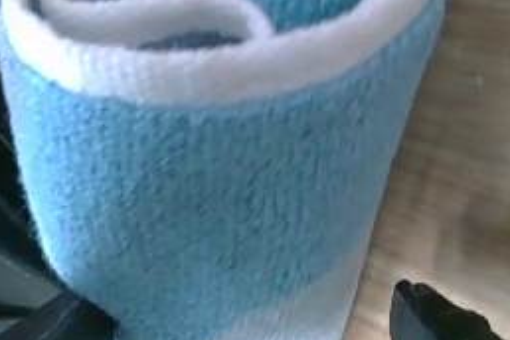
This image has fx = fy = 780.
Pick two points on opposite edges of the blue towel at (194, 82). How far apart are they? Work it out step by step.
Physical size ≈ 5.5 cm
Edges: (8, 102), (427, 58)
Apparent size = sqrt((427 - 8)^2 + (102 - 58)^2) = 421 px
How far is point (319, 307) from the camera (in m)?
0.133
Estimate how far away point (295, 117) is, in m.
0.095
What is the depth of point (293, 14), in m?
0.102
